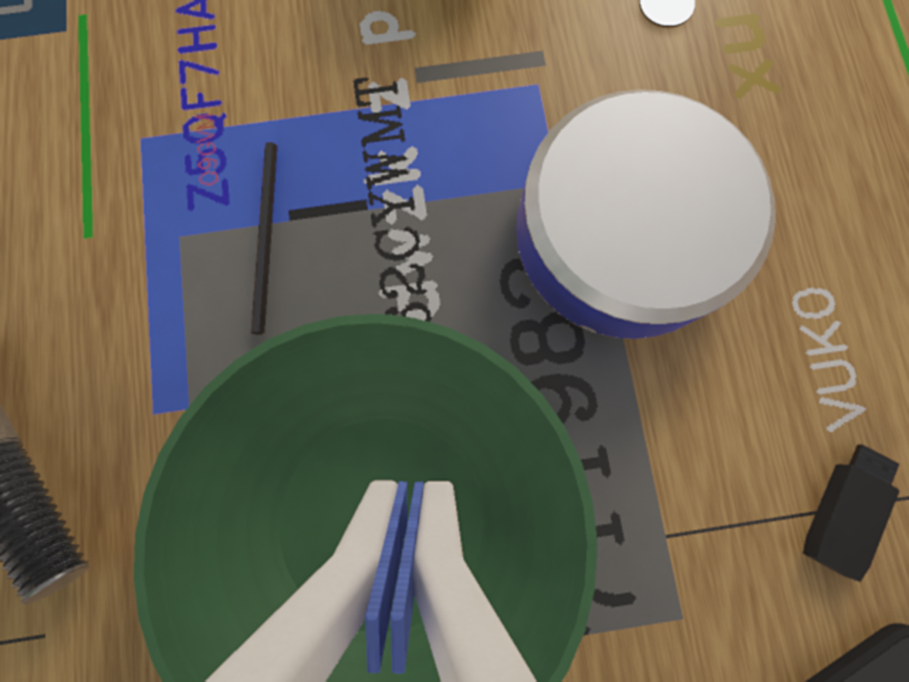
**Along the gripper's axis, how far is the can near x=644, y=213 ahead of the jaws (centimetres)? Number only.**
8.1

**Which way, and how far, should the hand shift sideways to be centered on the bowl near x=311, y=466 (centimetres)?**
left 4.3

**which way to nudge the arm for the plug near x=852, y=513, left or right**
right

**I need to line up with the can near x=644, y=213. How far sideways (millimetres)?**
right 71

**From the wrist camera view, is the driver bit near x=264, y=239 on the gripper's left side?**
yes

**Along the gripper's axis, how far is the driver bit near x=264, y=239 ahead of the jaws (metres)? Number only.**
0.109

